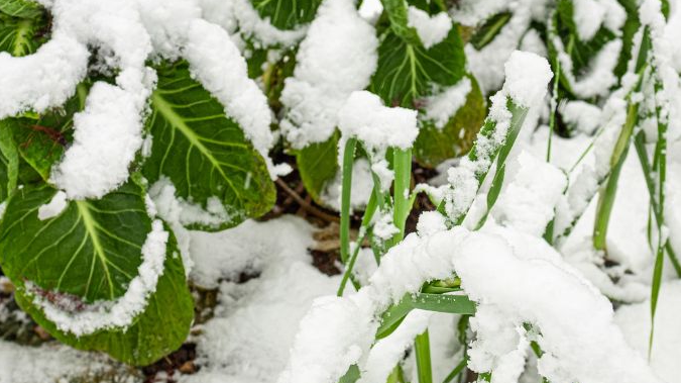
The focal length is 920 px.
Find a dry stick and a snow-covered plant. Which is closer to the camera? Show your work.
Dry stick: at (306, 204), depth ≈ 140.5 cm
Snow-covered plant: at (494, 344), depth ≈ 69.2 cm
Depths: 69.2 < 140.5
Closer: snow-covered plant
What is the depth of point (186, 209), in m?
1.07
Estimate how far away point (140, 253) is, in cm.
100.7
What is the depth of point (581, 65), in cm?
137.6
